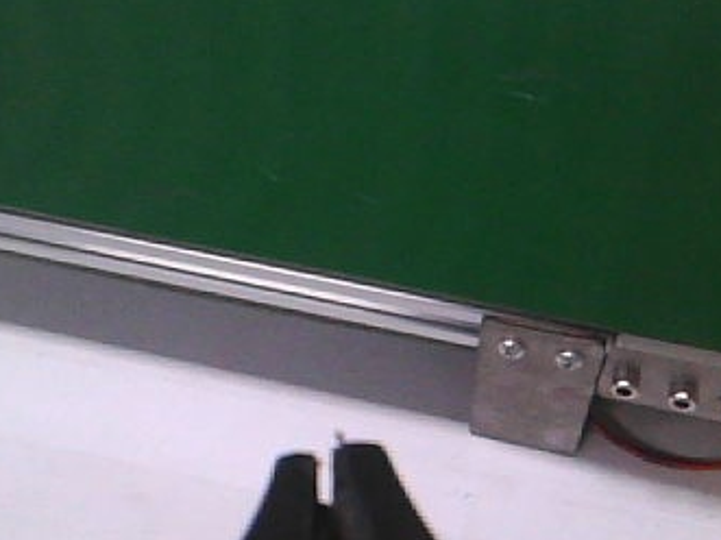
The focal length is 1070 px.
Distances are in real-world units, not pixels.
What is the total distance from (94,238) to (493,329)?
11.7 centimetres

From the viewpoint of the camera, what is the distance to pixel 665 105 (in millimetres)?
329

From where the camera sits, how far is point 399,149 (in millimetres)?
322

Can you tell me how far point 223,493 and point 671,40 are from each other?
0.202 metres

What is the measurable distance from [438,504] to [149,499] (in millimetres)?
90

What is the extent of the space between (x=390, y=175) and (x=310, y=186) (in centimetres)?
2.4

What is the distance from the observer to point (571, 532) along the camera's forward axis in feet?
1.078

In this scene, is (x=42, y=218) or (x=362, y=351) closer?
(x=42, y=218)

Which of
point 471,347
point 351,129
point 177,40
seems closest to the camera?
point 471,347

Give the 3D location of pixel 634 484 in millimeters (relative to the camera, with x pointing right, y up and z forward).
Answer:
(84, -66, 337)

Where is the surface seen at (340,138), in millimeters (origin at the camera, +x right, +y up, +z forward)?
(-6, 40, 325)

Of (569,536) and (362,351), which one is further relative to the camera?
(362,351)

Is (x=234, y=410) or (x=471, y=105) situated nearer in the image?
(x=471, y=105)

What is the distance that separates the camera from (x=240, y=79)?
33.9cm

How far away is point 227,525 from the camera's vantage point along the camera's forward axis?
331mm

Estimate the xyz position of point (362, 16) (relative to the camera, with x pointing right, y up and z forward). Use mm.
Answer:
(1, 84, 353)

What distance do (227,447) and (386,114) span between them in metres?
0.118

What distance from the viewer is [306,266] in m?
0.300

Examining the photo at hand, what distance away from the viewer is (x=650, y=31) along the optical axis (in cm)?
34.7

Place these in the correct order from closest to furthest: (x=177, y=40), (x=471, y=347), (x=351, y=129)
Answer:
(x=471, y=347) < (x=351, y=129) < (x=177, y=40)

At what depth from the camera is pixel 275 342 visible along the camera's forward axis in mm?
367

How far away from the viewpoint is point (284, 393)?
1.169 ft

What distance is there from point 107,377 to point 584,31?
19.4 cm
